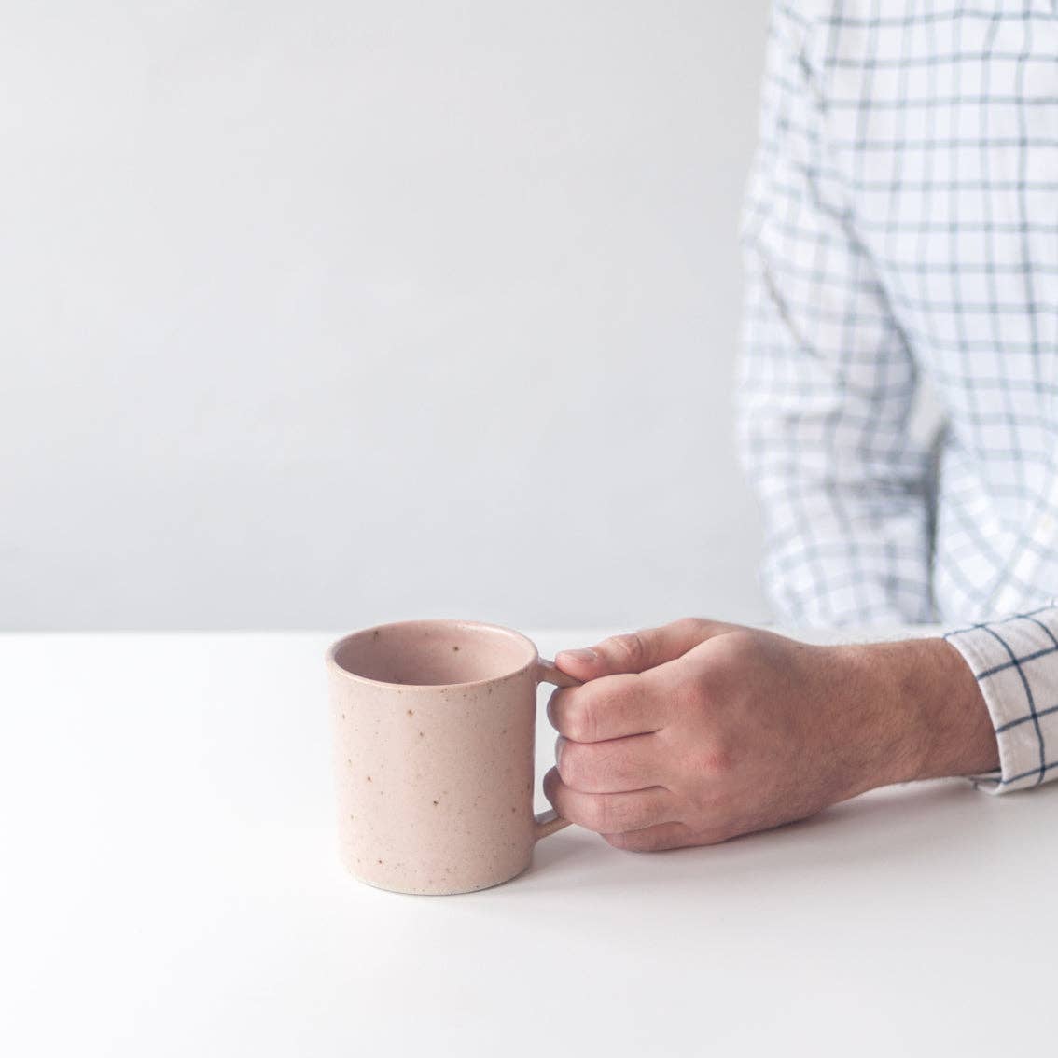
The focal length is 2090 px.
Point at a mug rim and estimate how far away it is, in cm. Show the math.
Location: (434, 621)
Endpoints: (324, 655), (535, 648)
Span in pixels = sqrt((535 - 324)^2 + (655 - 648)^2) = 211 px
True span: about 8.3 cm
Distance = focal length * true span / span in pixels = 2090 * 8.3 / 211 = 82.2 cm
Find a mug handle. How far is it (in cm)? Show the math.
Location: (559, 679)
Endpoints: (546, 836), (552, 662)
Span in pixels = sqrt((552 - 546)^2 + (836 - 662)^2) = 174 px
True span: about 6.9 cm
Distance = focal length * true span / span in pixels = 2090 * 6.9 / 174 = 82.9 cm
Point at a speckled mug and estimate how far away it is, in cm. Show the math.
Location: (437, 755)
Endpoints: (435, 621), (439, 892)
Span in pixels = sqrt((439 - 435)^2 + (892 - 621)^2) = 271 px
True span: about 10.4 cm
Distance = focal length * true span / span in pixels = 2090 * 10.4 / 271 = 80.2 cm
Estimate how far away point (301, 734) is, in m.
0.959
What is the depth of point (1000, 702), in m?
0.912
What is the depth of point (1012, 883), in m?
0.827
